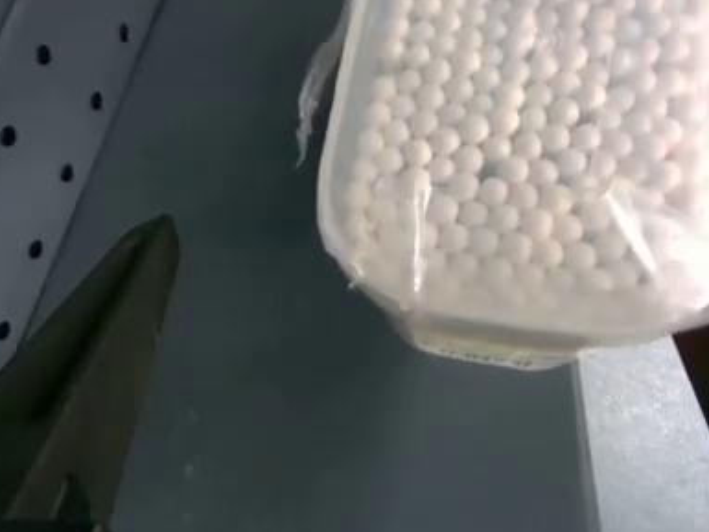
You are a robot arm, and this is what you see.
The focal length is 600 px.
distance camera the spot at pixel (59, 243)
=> Roughly 19.1 cm
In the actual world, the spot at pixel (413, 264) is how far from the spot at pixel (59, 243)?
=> Roughly 13.9 cm
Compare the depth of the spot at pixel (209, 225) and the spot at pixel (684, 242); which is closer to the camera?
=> The spot at pixel (684, 242)
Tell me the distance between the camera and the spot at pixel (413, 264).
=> Roughly 9.7 cm
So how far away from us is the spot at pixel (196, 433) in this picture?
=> Roughly 18.2 cm
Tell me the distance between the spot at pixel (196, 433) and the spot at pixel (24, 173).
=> Roughly 8.9 cm
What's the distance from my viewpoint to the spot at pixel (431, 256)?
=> Roughly 9.7 cm
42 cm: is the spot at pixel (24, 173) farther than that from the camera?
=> No
